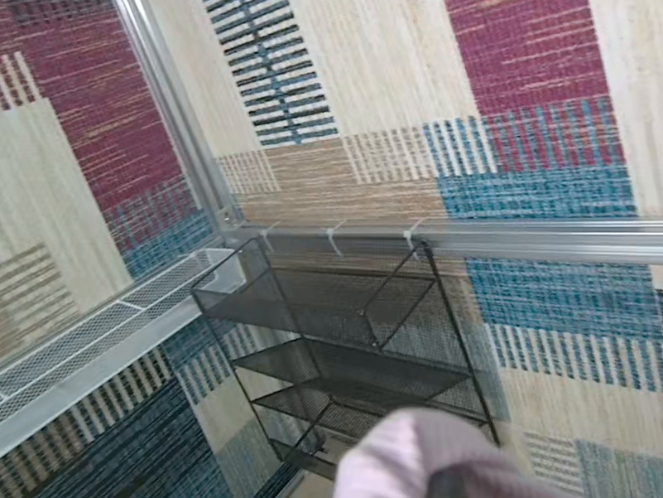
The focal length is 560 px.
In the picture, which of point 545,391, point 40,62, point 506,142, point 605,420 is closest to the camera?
point 506,142

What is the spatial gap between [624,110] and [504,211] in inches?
6.72

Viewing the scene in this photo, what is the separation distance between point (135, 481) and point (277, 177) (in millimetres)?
444

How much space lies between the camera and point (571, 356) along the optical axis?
24.37 inches

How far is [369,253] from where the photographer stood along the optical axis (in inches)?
28.16

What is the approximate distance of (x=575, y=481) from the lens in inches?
27.60

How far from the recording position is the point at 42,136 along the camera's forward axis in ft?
2.529

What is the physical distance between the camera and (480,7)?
470 millimetres

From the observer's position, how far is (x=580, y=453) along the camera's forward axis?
0.677 meters

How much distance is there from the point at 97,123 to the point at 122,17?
0.488 ft

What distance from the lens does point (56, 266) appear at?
2.606 feet

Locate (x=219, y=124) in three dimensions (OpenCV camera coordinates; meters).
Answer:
(-0.158, -0.176, 0.843)

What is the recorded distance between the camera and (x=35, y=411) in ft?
2.300

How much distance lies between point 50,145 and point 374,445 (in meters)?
0.790

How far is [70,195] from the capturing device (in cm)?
79.8

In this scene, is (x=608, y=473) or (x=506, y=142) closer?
(x=506, y=142)

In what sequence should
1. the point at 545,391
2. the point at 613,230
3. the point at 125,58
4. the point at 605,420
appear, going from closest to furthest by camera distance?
the point at 613,230
the point at 605,420
the point at 545,391
the point at 125,58

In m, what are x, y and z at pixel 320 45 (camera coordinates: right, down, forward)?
(-0.010, -0.220, 0.626)

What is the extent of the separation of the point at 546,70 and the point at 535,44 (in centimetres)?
2.5

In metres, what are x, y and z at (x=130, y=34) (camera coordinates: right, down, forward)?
(-0.285, -0.295, 0.831)

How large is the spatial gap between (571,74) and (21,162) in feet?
2.187

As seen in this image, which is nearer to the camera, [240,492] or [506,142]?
[506,142]

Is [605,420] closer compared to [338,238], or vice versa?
[605,420]
